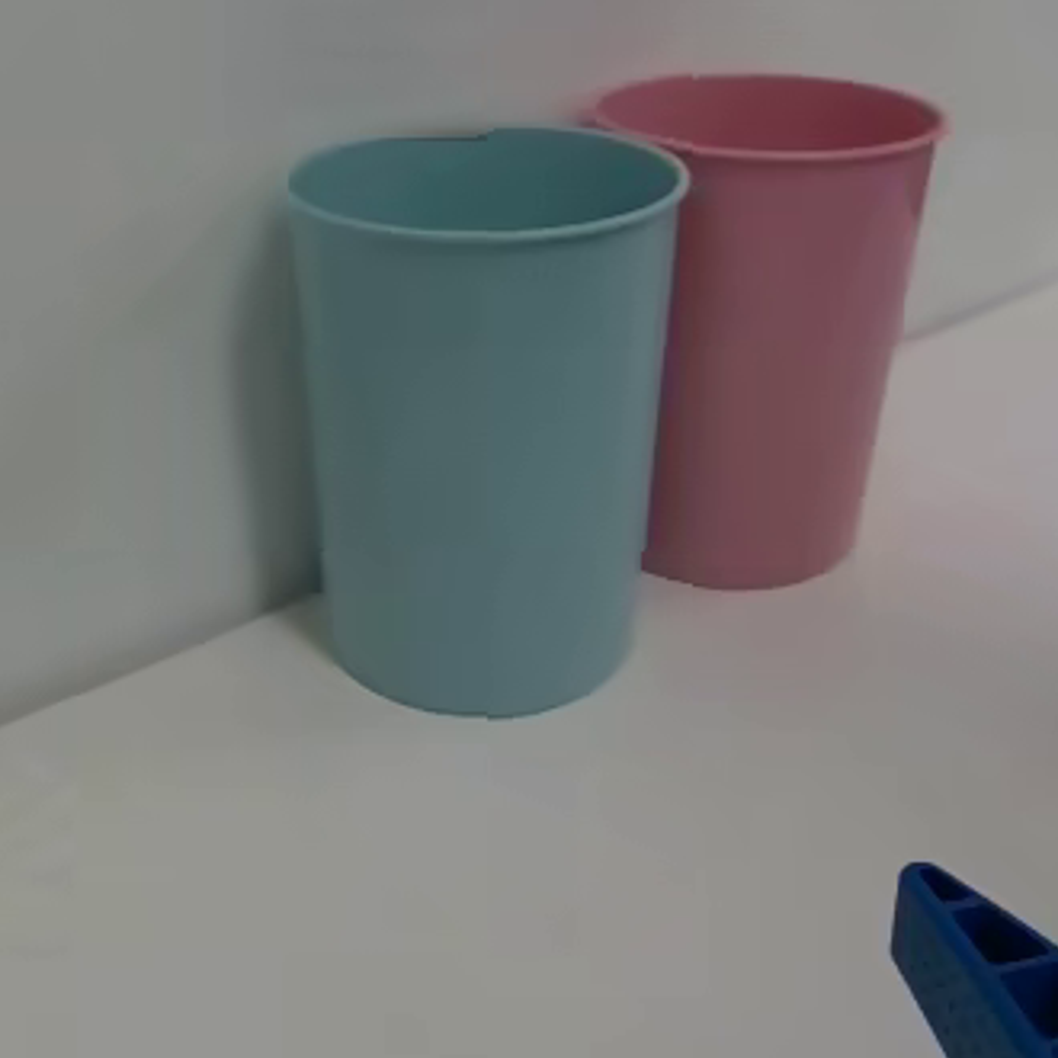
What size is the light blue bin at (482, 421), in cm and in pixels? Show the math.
Physical size ~ 26.6 cm
Edge pixels: (487, 133), (487, 716)
Size in the image = 716 - 133 = 583 px
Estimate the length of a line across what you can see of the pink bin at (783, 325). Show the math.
Physical size ~ 26.9 cm
Edge pixels: (763, 75), (763, 588)
Size in the image = 588 - 75 = 513 px
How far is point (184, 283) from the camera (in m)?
0.54
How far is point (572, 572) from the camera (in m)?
0.54
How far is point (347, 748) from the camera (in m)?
0.56
